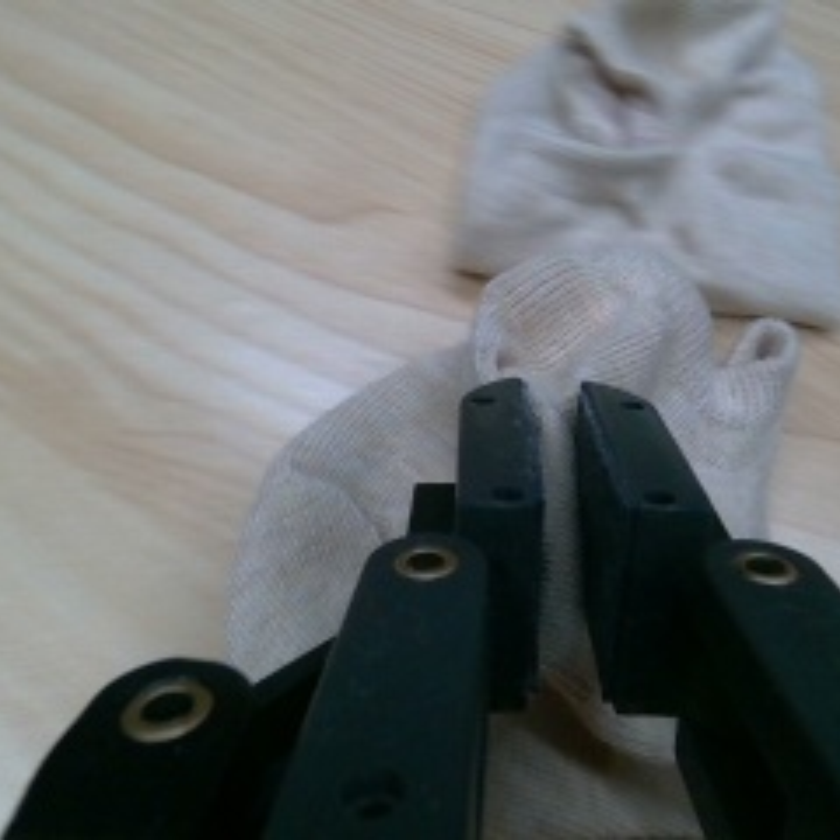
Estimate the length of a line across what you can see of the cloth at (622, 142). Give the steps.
Real size ≈ 8.3 cm
Opposite edges: (478, 126), (826, 166)
Size in pixels = sqrt((826 - 478)^2 + (166 - 126)^2) = 350 px
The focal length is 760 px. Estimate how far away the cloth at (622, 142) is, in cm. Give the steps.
Depth = focal length * real size / size in pixels = 760 * 8.3 / 350 = 18.0 cm
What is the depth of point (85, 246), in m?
0.158
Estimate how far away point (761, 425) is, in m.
0.133
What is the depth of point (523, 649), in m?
0.078
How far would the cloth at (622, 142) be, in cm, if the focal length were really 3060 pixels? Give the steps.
Depth = focal length * real size / size in pixels = 3060 * 8.3 / 350 = 72.6 cm
